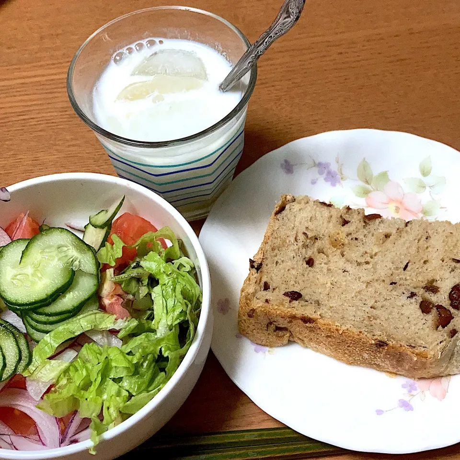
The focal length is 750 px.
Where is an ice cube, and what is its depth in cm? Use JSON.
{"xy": [158, 87], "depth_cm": 36.5}
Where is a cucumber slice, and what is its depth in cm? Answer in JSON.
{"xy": [50, 327], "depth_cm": 32.9}
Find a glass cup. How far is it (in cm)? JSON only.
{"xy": [178, 157], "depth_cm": 35.1}
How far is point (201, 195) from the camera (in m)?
0.386
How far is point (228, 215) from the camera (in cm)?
39.3
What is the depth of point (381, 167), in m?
0.407
